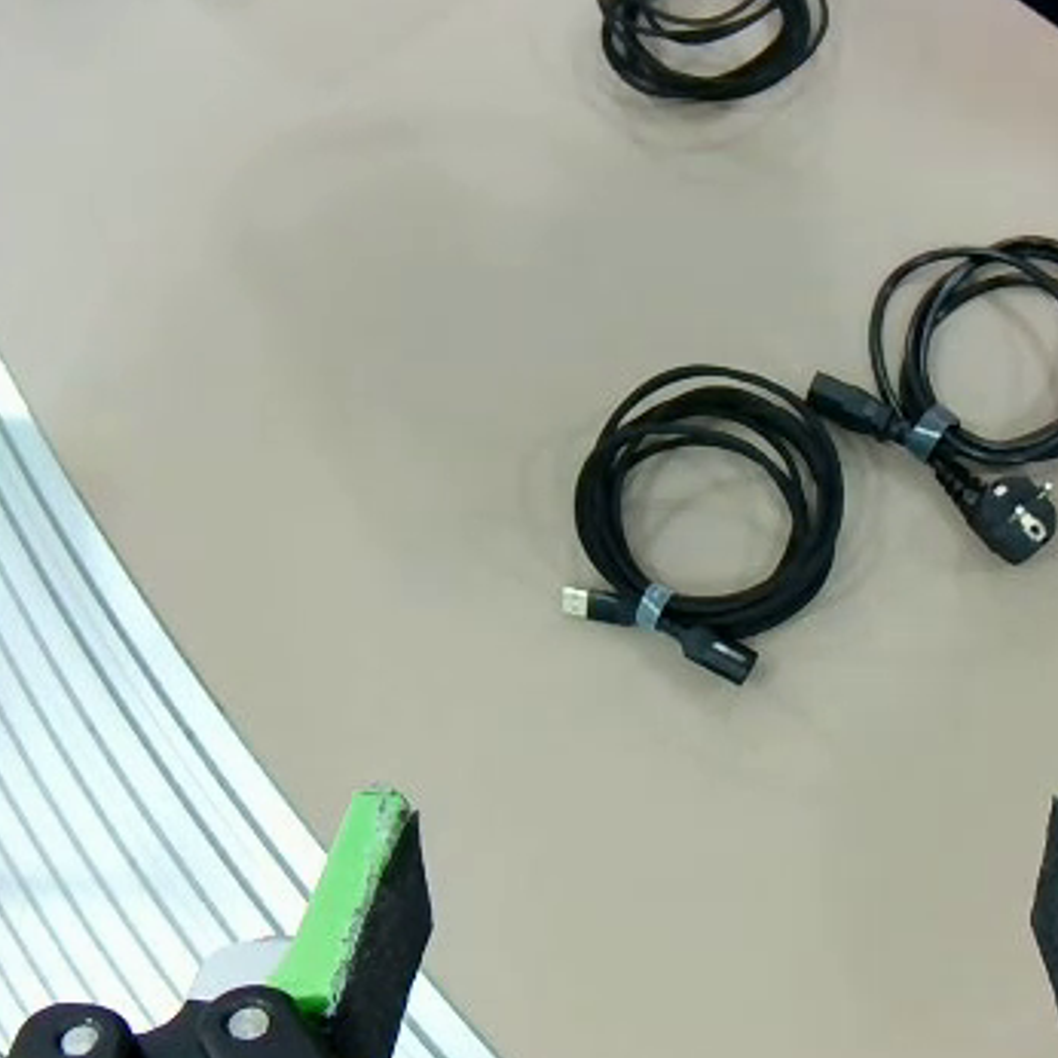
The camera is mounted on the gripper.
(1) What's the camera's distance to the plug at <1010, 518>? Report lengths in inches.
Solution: 18.9
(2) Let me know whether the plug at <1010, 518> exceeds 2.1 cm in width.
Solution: Yes.
